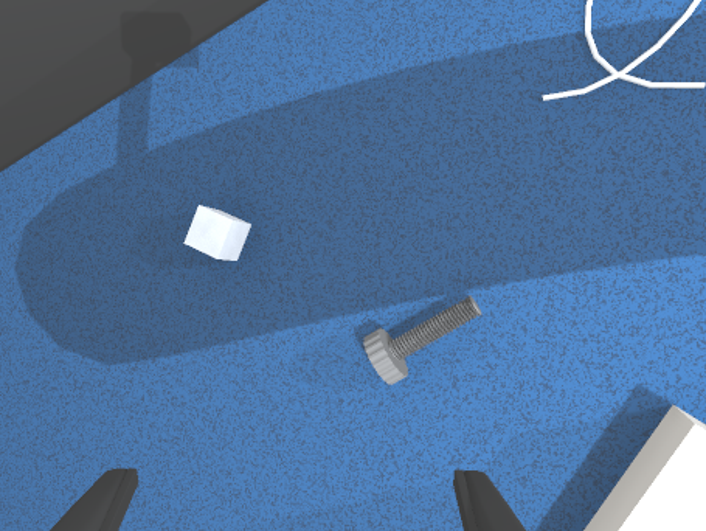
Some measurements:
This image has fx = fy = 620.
Judging by eye, the point at x=186, y=522 is 50.3cm from the camera.
Measured from the camera, the closer of the bolt at x=413, y=340 and the point at x=47, y=256 is the bolt at x=413, y=340.
The distance from the camera to the block at x=218, y=233 comes out to 46.9cm.
The distance from the camera to the point at x=218, y=256 comes out to 46.9cm.
The camera sees the point at x=585, y=270 at a depth of 42.4cm.
The picture puts the point at x=351, y=315 at a depth of 47.0cm.
